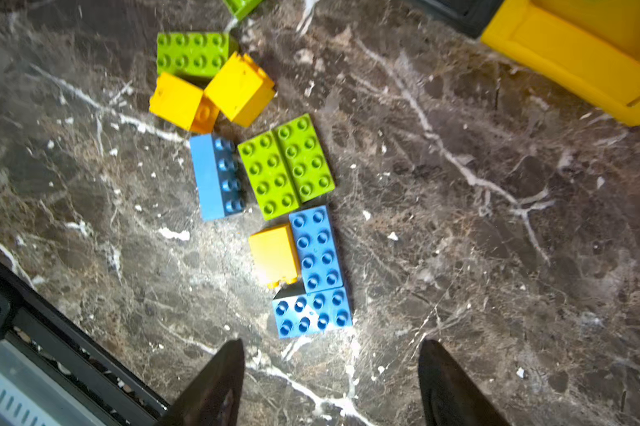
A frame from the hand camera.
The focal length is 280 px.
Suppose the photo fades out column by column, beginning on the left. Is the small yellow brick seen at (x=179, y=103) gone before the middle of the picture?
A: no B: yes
B
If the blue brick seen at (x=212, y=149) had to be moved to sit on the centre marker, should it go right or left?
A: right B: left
A
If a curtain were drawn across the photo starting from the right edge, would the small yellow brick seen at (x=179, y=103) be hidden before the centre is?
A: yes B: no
B
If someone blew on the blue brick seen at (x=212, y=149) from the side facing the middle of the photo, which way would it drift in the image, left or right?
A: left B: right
A
